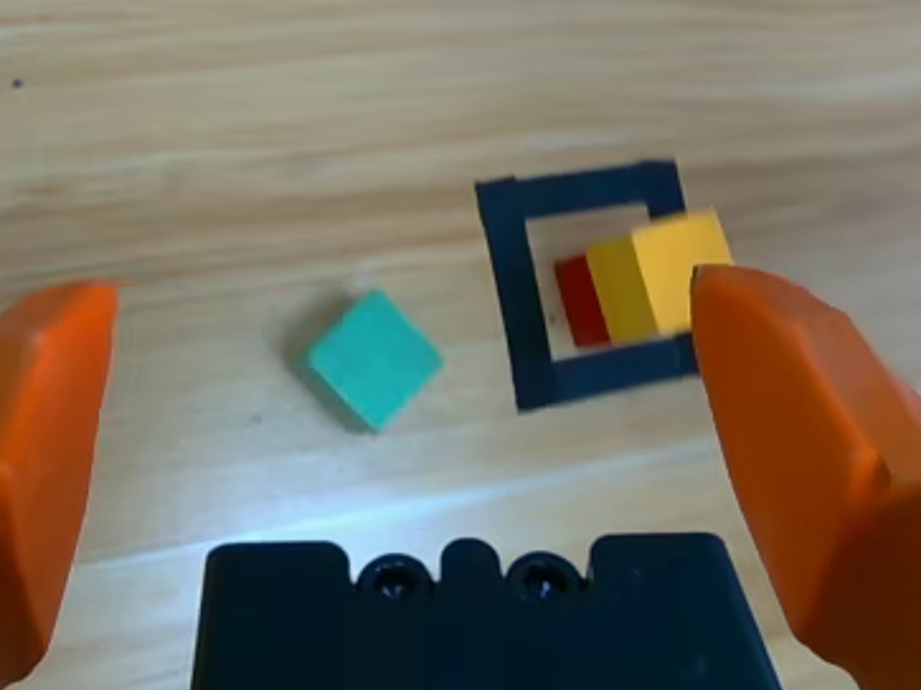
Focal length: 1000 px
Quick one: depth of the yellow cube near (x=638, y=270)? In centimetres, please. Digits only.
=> 37.1
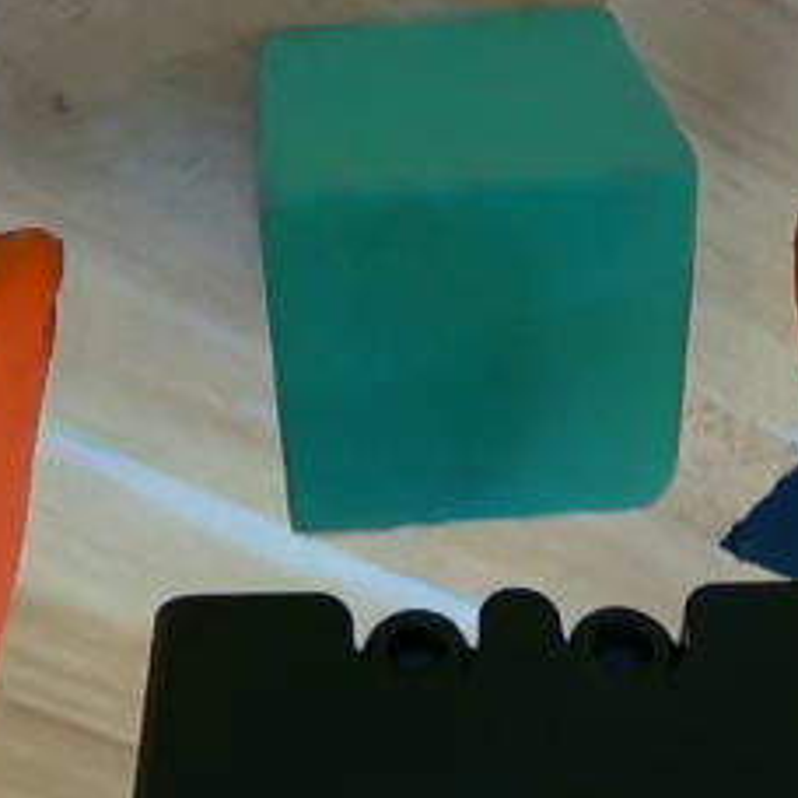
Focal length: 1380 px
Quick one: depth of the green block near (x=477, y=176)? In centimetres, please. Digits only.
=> 12.5
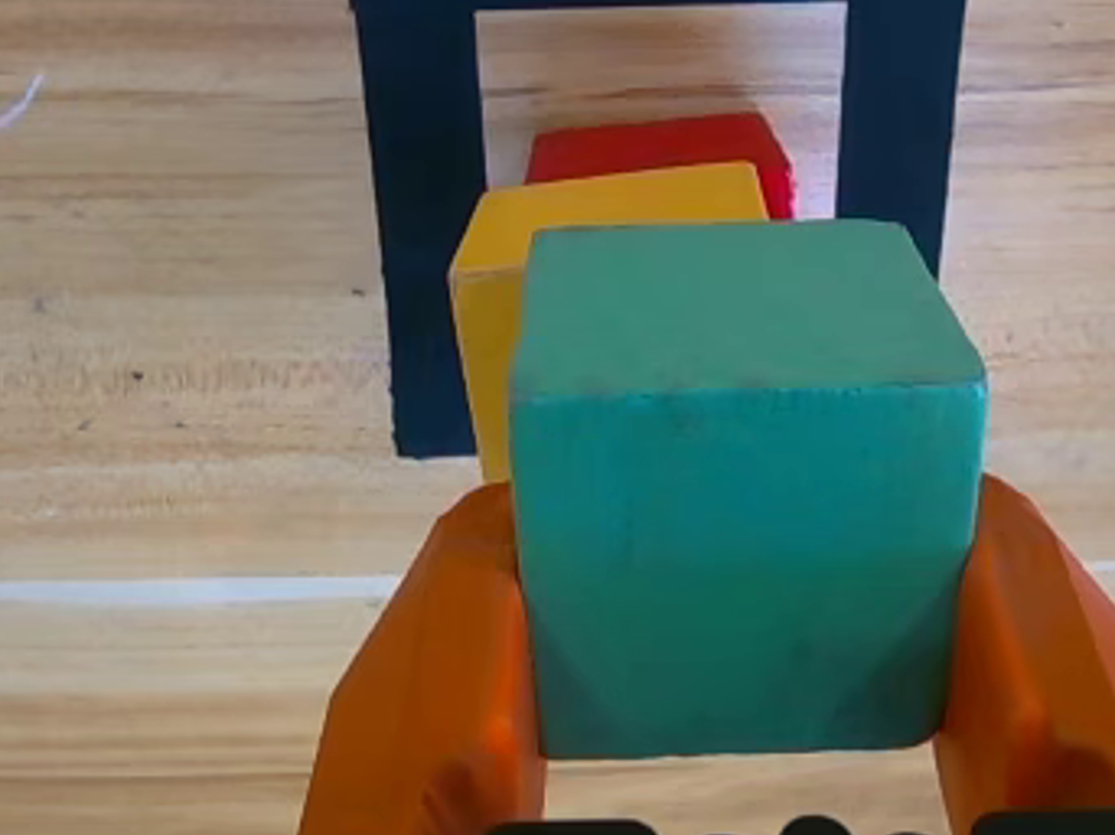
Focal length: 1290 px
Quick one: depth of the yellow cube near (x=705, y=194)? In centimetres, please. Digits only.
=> 17.3
